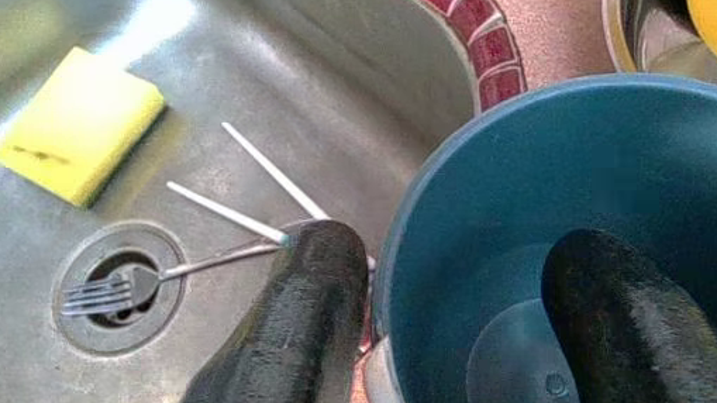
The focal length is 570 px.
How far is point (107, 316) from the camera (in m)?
0.354
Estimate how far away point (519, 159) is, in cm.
10.5
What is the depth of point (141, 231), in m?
0.373
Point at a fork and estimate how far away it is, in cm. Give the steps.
Pixel: (116, 288)
Edges: (60, 311), (266, 242)
Span in the image = √((266 − 60)² + (311 − 242)²) = 217 px
Real span ≈ 13.9 cm
Distance = focal length × real span / span in the image = 570 × 13.9 / 217 = 36.5 cm
